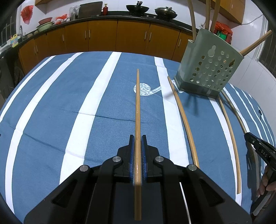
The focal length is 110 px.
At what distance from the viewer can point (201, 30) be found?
4.54 inches

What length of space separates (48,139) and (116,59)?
0.247m

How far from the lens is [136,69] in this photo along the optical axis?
0.241 metres

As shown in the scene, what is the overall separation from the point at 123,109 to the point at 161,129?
63 millimetres

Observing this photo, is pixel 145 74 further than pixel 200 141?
Yes

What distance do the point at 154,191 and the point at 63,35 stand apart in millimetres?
1737

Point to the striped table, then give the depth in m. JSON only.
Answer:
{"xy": [51, 103], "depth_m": 0.143}

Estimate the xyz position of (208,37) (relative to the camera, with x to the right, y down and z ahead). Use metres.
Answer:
(0.118, -0.124, 0.114)

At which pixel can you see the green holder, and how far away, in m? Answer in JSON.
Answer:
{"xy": [209, 67], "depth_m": 0.164}

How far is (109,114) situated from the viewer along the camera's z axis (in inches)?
5.87

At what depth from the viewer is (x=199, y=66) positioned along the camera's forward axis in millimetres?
166

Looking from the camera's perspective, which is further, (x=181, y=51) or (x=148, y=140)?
(x=181, y=51)

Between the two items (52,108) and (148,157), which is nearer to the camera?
(148,157)

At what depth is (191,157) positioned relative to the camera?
0.407ft

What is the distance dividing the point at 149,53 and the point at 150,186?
1414 millimetres

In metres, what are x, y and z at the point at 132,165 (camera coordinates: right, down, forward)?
(-0.004, 0.039, 0.071)

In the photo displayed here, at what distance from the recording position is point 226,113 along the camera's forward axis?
0.618 ft

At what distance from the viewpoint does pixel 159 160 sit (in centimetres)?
7.4

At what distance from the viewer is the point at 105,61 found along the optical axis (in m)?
0.247
